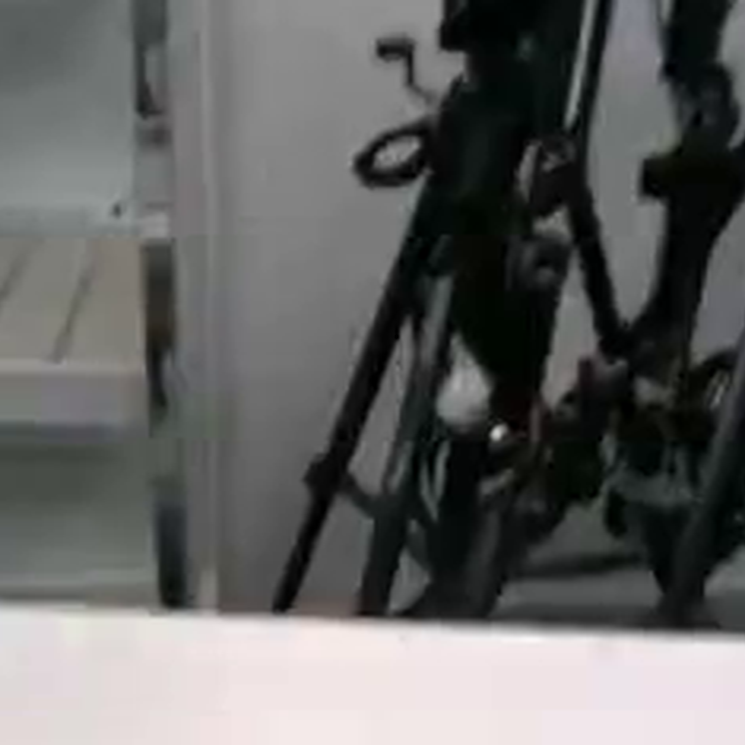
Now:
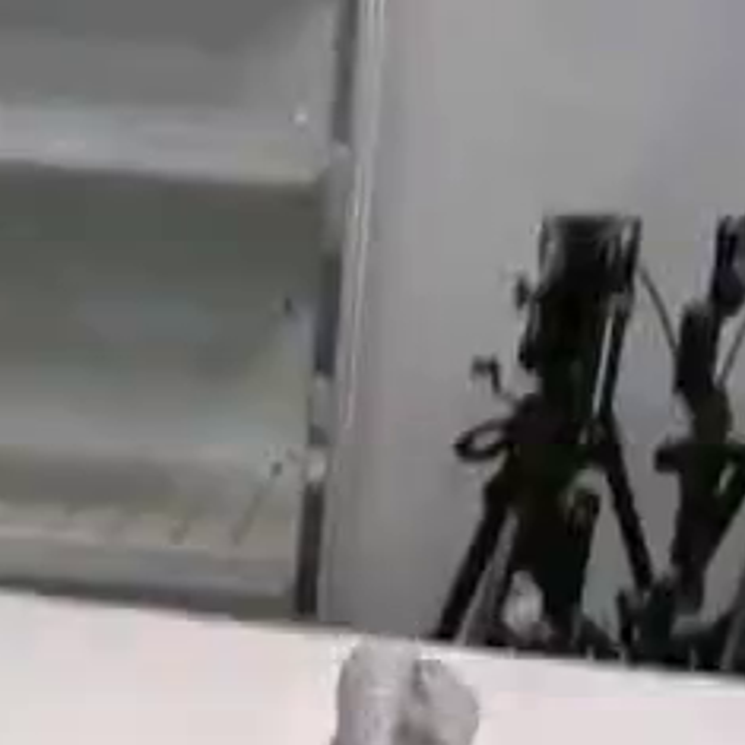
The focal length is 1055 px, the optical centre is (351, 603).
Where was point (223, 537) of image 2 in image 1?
[38, 348]
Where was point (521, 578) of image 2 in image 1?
[459, 359]
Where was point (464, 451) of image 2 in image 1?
[367, 171]
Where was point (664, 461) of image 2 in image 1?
[650, 185]
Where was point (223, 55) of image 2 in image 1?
out of view
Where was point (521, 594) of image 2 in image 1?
[459, 377]
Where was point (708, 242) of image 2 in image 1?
out of view
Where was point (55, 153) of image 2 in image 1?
out of view
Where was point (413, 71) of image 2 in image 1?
out of view
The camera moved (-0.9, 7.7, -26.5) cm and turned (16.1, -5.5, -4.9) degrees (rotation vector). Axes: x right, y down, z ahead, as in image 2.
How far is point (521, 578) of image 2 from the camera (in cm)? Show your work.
Match in image 1: (459, 359)
Lens distortion: small
With the camera's turn undone = (459, 359) rotated by (-16.1, 5.5, 4.9) degrees = (567, 673)
Parallax in y = 673 − 578 = 95 px
Pixels from centre = 673 − 603 = 70 px
Depth = (focal length × move down − pixels from centre × move ahead) ÷ parallax = (1055 × 7.7 − 70 × (-26.5)) ÷ 95 = (8123.5 − (-1855)) ÷ 95 = 9978.5 ÷ 95 = 105.0 cm
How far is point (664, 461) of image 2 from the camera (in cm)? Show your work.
Match in image 1: (650, 185)
Lens distortion: small
With the camera's turn undone = (650, 185) rotated by (-16.1, 5.5, 4.9) degrees = (761, 523)
Parallax in x = 761 − 664 = 97 px
Pixels from centre = 761 − 351 = 410 px
Depth = (focal length × move right − pixels from centre × move ahead) ÷ parallax = (1055 × (-0.9) − 410 × (-26.5)) ÷ 97 = (-949.5 − (-10865)) ÷ 97 = 9915.5 ÷ 97 = 102.2 cm
